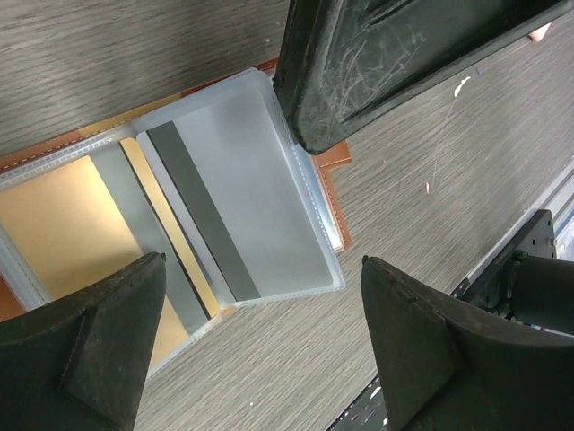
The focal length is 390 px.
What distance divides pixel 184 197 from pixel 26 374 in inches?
3.73

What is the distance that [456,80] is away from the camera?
0.31 metres

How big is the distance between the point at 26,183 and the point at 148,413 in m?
0.12

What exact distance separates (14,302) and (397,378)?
11.6 cm

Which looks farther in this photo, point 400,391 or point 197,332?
point 197,332

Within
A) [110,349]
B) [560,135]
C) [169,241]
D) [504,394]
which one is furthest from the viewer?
[560,135]

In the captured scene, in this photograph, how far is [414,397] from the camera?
3.83 inches

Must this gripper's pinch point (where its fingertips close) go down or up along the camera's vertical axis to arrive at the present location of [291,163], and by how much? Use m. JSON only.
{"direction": "up", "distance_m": 0.036}

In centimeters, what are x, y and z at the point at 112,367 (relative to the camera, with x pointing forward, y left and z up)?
(9.7, 4.5, -3.9)

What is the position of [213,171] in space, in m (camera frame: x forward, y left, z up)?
(0.141, 0.027, 0.016)

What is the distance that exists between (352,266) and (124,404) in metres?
0.17

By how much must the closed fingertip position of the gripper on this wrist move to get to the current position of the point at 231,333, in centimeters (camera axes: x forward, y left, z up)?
(4.7, 1.9, -4.1)

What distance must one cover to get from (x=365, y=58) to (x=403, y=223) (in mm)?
188

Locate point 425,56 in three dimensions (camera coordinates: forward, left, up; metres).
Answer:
(0.109, -0.038, 0.044)

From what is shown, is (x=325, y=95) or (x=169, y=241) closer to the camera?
(x=325, y=95)

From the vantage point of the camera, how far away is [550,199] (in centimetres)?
44.2

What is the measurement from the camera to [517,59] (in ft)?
1.21

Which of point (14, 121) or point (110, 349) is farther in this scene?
point (14, 121)

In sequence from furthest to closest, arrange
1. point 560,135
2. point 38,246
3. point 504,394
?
point 560,135
point 38,246
point 504,394

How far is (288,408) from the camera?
0.22 meters

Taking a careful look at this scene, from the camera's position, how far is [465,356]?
7.3 cm

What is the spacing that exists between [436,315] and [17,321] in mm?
92

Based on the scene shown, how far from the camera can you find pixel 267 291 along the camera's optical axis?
160 millimetres

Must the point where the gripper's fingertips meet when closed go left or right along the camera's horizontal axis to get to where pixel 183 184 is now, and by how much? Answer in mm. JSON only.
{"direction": "left", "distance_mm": 31}

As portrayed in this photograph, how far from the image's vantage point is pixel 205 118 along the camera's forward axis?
0.13m

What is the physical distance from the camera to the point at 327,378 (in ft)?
0.79

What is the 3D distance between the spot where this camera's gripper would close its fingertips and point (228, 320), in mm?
60
